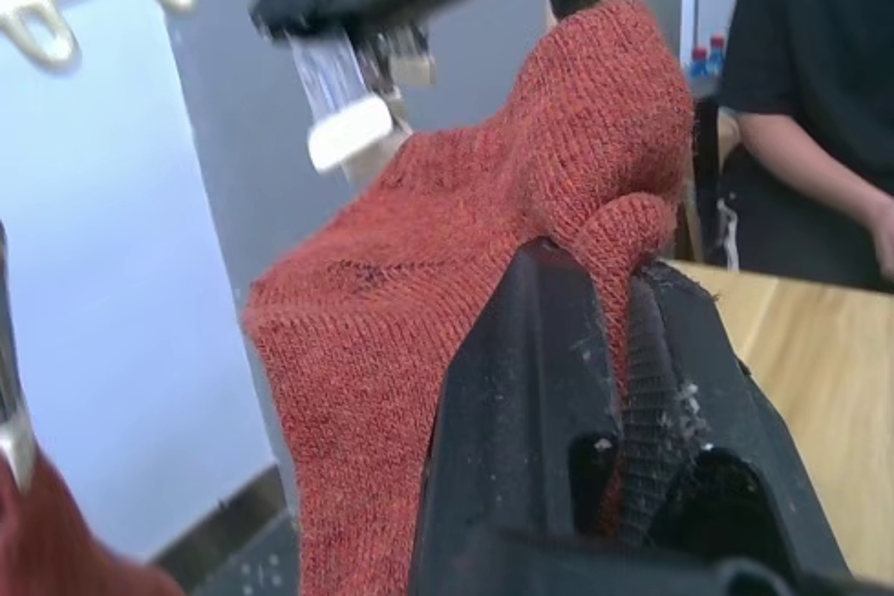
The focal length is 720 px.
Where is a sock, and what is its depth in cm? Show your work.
Pixel: (361, 320)
Opposite edges: (299, 504), (676, 59)
Size in pixels = sqrt((676 - 299)^2 + (504 - 59)^2) = 583 px
Actual size ≈ 8.4 cm
Depth = focal length * actual size / size in pixels = 720 * 8.4 / 583 = 10.4 cm
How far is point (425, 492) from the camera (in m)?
0.06
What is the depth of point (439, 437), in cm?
6.4
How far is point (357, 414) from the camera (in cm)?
10.2
